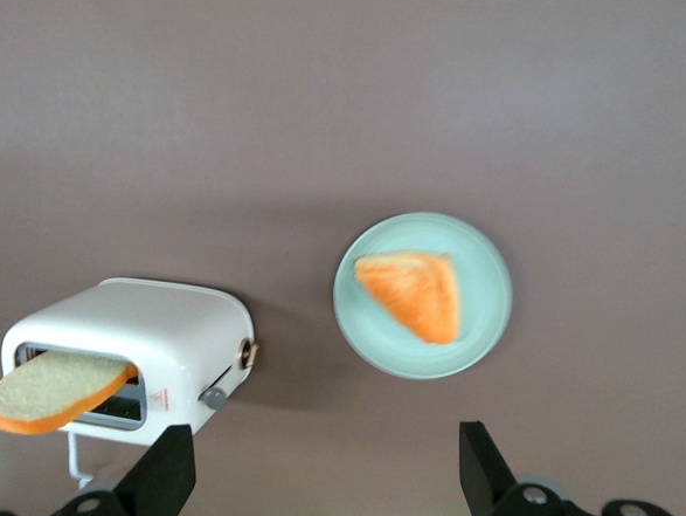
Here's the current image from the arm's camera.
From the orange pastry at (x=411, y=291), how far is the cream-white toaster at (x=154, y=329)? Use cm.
Around 27.4 centimetres
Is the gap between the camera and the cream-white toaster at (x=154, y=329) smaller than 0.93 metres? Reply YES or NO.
YES
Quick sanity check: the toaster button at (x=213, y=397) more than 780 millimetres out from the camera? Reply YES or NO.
NO
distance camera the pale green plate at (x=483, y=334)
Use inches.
Around 20.8 inches
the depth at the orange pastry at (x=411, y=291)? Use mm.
Around 498 millimetres
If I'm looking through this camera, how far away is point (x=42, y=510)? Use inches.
Around 29.8 inches
